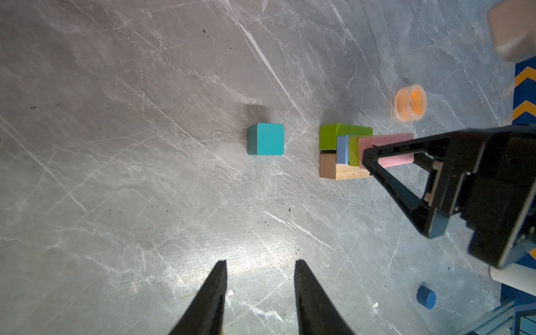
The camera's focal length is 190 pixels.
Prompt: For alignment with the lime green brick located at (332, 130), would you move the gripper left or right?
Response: right

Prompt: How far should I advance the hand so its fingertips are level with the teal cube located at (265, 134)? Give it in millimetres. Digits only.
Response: 116

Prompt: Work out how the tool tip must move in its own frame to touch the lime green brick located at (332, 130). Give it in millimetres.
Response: 88 to the right, 21 up, 155 forward

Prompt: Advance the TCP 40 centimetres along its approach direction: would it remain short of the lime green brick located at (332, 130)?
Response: no

